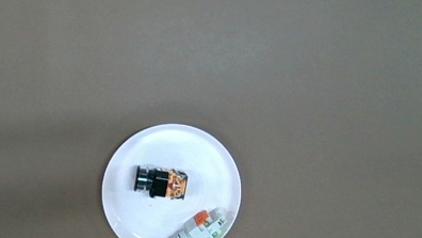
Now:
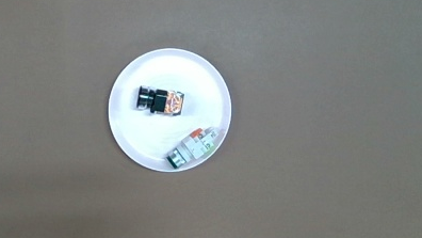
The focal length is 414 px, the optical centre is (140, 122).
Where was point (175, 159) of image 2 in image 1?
out of view
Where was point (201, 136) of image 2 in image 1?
[208, 223]
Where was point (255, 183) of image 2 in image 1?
out of view
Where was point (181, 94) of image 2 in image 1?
[184, 176]
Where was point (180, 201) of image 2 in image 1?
out of view
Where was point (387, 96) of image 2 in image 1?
[415, 171]
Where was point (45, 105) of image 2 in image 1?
[30, 185]
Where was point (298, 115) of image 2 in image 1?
[316, 193]
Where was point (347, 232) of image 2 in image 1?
out of view
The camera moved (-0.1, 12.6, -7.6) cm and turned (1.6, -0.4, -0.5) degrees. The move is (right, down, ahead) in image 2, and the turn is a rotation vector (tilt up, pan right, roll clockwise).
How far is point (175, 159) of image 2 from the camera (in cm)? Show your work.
Same point in image 1: out of view, so can't triangulate
Depth ≈ 61.1 cm
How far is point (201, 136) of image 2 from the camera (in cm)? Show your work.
Same point in image 1: (208, 223)
Lens distortion: small
Without the rotation = (208, 223) rotated by (-1.6, 0.4, 0.5) degrees = (211, 236)
Parallax in y = 236 - 136 = 100 px
Pixels from centre = 236 - 122 = 114 px
Depth = (focal length × move down - pixels from centre × move ahead) / parallax = (414 × 12.6 - 114 × (-7.6)) / 100 = (5216.4 - (-866.4)) / 100 = 6082.8 / 100 = 60.8 cm
